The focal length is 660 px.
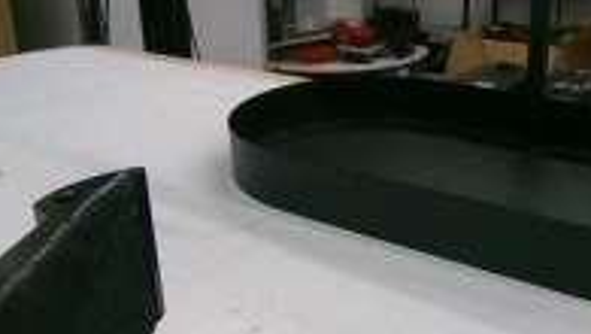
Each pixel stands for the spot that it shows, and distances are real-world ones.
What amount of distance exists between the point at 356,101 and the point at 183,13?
118.1 centimetres

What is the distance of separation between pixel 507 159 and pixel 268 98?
148mm

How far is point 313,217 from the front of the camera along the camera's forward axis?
12.07 inches

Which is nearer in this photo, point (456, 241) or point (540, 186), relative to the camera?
point (456, 241)

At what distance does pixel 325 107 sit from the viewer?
17.01 inches

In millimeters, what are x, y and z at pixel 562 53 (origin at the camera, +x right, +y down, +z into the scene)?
(1003, -430, 2364)

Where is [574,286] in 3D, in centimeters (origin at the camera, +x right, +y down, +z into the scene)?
(10.3, 4.4, 23.1)

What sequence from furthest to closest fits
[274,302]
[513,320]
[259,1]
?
1. [259,1]
2. [274,302]
3. [513,320]

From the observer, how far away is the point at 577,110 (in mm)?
359

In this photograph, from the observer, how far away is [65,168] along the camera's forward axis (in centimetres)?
38.9

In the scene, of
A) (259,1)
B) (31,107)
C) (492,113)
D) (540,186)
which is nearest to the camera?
(540,186)

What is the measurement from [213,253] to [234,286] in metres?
0.031

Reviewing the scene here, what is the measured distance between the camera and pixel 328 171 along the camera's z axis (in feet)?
0.955

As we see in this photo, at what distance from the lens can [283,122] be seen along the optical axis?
16.56 inches

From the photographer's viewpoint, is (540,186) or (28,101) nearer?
(540,186)

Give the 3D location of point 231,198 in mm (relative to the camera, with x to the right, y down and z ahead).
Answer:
(-30, 16, 336)

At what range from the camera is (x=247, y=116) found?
0.390 meters

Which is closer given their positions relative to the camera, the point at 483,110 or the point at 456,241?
the point at 456,241

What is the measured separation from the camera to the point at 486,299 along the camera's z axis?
23.5cm

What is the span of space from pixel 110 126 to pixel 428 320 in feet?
0.996

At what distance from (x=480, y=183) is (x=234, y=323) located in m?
0.163

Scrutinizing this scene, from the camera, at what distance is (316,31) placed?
317.8cm

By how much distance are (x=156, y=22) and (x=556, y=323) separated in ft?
4.656
